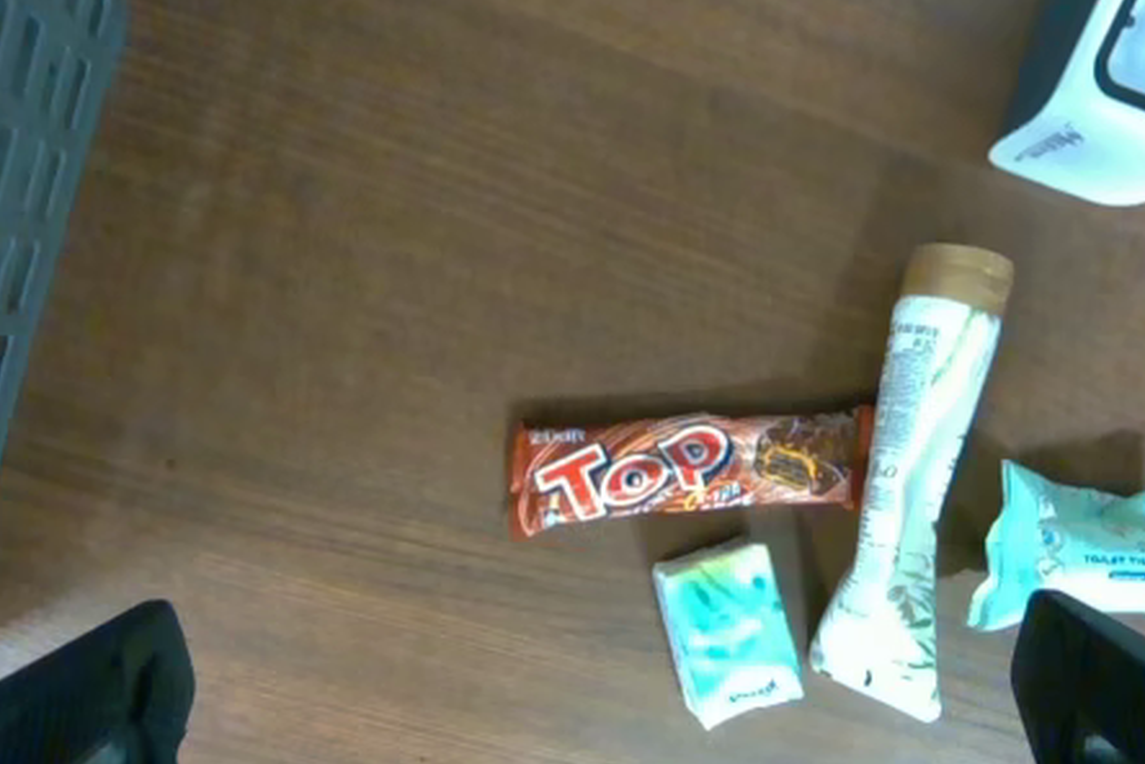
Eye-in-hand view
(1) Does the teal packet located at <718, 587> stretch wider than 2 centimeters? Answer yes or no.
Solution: Yes.
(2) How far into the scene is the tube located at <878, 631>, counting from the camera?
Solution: 38.1 centimeters.
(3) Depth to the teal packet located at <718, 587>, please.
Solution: 38.8 centimeters.
